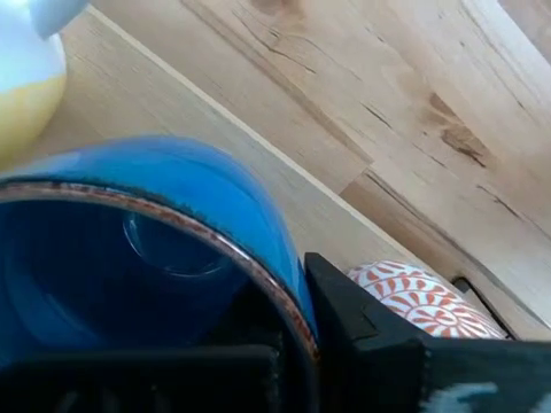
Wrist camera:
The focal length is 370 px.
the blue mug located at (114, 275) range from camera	12.8 centimetres
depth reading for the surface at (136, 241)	13.9 centimetres
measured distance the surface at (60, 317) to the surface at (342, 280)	8.4 centimetres
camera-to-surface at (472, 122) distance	19.5 centimetres
